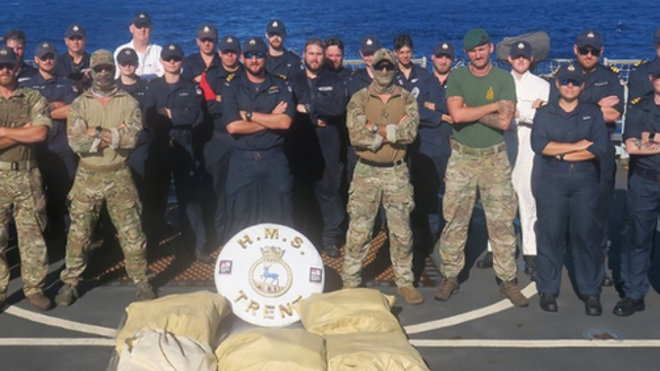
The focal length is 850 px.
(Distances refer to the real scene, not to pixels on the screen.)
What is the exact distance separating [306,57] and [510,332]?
3.64 m

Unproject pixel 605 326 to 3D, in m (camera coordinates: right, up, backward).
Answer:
(2.33, -1.19, -7.61)

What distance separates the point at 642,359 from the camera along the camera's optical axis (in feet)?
22.7

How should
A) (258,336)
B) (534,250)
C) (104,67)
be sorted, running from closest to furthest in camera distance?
(258,336) → (104,67) → (534,250)

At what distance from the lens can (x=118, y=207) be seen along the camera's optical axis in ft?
24.7

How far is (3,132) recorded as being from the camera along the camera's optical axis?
7021 mm

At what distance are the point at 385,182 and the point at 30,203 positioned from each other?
3162mm

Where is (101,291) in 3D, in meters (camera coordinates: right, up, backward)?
(-2.19, -1.02, -8.06)

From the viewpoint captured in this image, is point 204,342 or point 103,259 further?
point 103,259

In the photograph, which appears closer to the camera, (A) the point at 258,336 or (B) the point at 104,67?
(A) the point at 258,336

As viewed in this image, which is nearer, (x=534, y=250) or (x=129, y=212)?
(x=129, y=212)

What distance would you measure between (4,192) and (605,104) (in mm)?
5480

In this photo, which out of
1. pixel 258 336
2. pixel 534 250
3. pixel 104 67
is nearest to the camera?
pixel 258 336

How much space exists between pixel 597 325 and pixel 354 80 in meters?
3.59

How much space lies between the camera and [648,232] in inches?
307

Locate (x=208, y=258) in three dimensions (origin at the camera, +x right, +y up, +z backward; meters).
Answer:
(-1.31, -0.78, -9.11)

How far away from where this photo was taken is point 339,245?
965 cm

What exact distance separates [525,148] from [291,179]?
2406 millimetres

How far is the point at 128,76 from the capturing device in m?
8.41

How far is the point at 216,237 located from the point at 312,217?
128 centimetres

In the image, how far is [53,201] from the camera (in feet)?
30.7

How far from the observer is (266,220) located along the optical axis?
28.0 feet

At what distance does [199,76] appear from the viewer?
9591 mm
